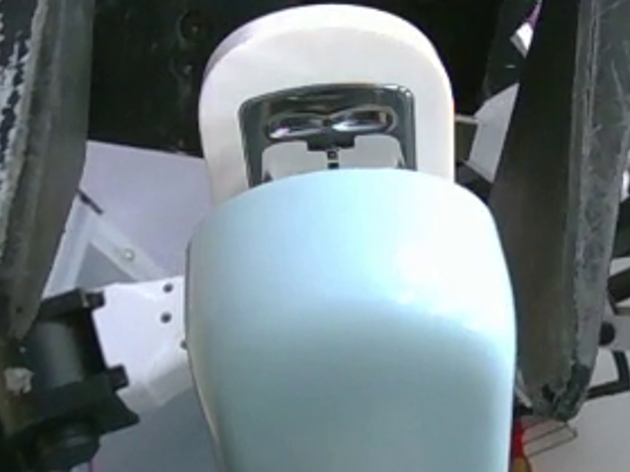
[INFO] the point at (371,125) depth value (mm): 115
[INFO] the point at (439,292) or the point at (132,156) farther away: point at (132,156)
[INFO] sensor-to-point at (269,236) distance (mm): 81
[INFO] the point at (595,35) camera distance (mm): 159
